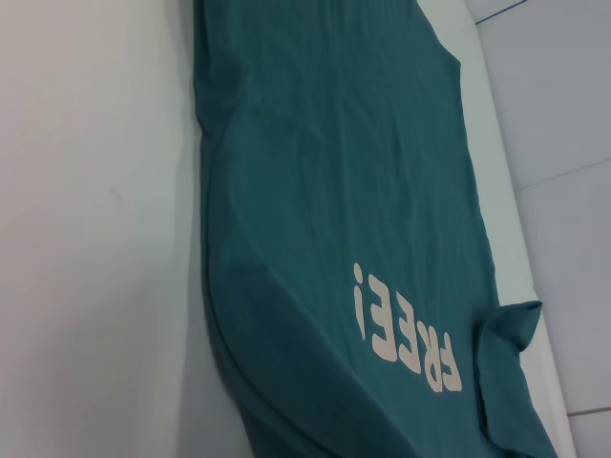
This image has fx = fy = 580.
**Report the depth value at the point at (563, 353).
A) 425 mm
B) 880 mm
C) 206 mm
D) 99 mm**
B)

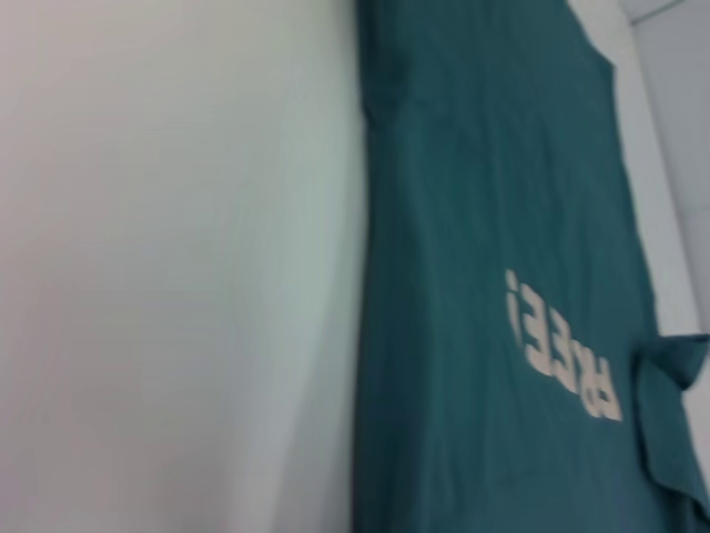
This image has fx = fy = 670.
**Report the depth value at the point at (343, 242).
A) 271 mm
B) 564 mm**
A)

